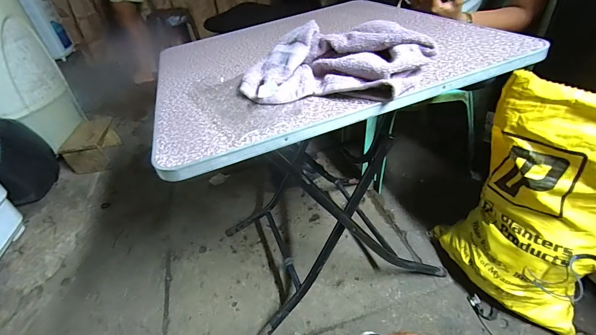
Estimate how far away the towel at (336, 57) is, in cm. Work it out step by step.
Edge pixels: (252, 66), (432, 60)
Actual size ≈ 26.6 cm
Apparent size = √((432 - 252)² + (66 - 60)²) = 180 px
Focal length ≈ 300 px
Distance = focal length × actual size / apparent size = 300 × 26.6 / 180 = 44.3 cm
